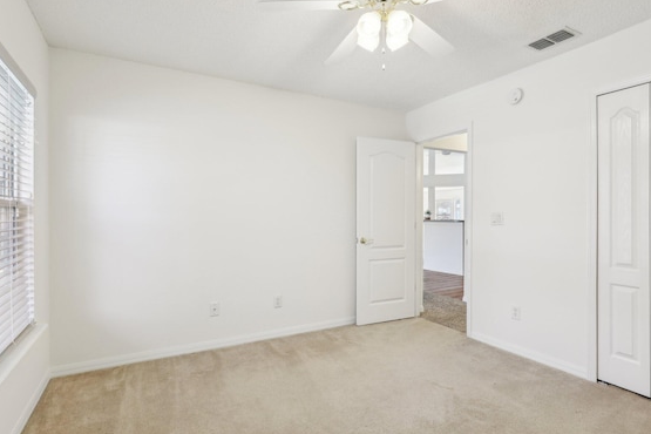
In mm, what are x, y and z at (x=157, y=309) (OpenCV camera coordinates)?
(-1436, 790, 3100)

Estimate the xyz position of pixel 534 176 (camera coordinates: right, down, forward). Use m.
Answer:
(1.78, -0.34, 3.04)

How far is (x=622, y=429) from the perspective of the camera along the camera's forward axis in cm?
202

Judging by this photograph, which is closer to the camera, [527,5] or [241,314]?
[527,5]

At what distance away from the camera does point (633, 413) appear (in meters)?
2.19

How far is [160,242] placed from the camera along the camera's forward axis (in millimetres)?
3111

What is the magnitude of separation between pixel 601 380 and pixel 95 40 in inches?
175

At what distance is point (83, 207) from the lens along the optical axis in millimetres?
2846

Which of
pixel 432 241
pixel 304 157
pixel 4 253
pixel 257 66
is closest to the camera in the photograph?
pixel 4 253

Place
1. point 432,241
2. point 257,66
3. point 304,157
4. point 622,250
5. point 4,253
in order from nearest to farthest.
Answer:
point 4,253
point 622,250
point 257,66
point 304,157
point 432,241

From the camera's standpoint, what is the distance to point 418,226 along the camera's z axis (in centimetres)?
435

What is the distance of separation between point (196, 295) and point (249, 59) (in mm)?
2088

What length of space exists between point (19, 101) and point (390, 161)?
3263 mm

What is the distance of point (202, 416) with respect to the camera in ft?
7.20

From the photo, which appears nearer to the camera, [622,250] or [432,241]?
[622,250]

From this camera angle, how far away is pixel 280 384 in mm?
2615

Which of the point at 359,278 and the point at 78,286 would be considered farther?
the point at 359,278

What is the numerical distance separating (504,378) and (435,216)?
6951 mm

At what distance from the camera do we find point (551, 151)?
2908 millimetres

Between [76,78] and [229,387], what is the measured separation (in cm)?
263

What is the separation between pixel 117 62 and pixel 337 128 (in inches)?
83.5

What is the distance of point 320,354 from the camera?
3.16 metres

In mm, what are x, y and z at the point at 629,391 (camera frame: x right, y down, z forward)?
(2104, 1206, 2461)
